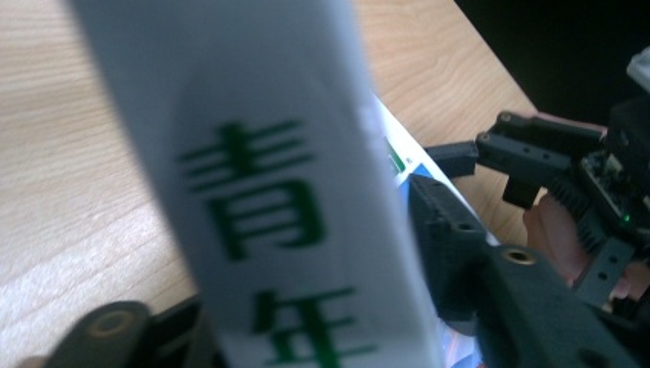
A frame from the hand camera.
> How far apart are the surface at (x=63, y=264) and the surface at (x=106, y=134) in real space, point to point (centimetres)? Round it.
5 centimetres
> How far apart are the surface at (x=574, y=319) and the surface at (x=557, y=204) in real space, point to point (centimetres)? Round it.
16 centimetres
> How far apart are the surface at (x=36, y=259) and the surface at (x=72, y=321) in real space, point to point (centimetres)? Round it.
2 centimetres
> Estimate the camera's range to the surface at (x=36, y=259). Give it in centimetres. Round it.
10 centimetres, roughly.
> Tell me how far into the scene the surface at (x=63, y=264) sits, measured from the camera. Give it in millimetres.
Around 106 millimetres.
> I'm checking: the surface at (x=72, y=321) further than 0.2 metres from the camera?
no
